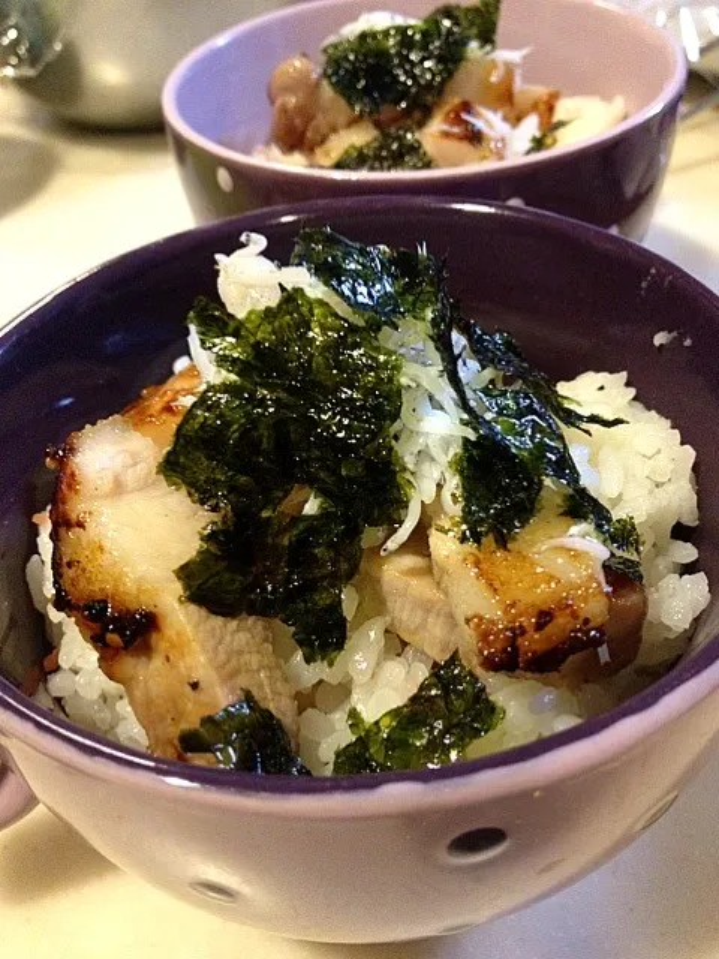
How far from the camera would you say the white steamed rice near x=429, y=451 is? Give it in mm. No need to be exact. Number only.

245

Distance of the dark green nori piece near x=280, y=448 from the lens? Give it in mm. No need to be exact. Number only.

242

What's the range from the camera to the grilled pork slice near x=144, y=583? Give it in mm. No need to be exact. Number only.

234

From the camera, how far is point x=534, y=394? Give it in mm. No need to be exact. Number only.

256

Let me know the depth of point x=280, y=514. Give it in mm. No need to be exact. Number only.

244

Work out how far point x=508, y=508 is from the camera's viewpoint. Give it in mm. No need to be exact. Number only.

239

